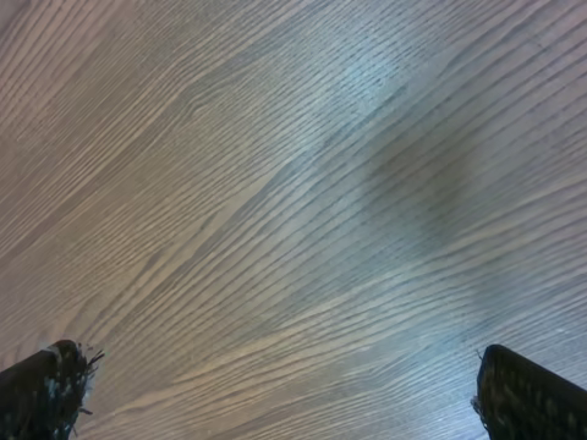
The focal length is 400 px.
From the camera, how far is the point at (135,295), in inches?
15.6
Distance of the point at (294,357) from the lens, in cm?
37.0
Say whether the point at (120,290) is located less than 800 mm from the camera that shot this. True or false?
true
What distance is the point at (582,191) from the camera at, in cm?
28.4
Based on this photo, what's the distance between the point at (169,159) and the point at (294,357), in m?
0.215
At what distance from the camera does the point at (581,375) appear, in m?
0.314
